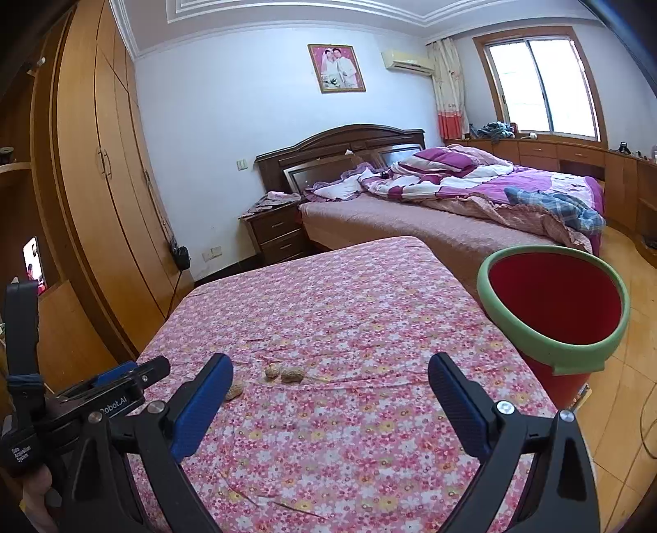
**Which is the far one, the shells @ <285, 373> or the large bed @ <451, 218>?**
The large bed, it's more distant.

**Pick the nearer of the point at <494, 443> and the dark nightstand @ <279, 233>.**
The point at <494, 443>, I think.

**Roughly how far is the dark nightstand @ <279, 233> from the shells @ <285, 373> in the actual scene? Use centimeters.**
Looks like 182.8 centimeters.

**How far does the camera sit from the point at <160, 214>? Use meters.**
Depth: 1.498 meters.

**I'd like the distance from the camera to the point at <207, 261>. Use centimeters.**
209.3 centimeters or so.

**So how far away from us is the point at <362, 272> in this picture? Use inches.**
The depth is 17.6 inches.

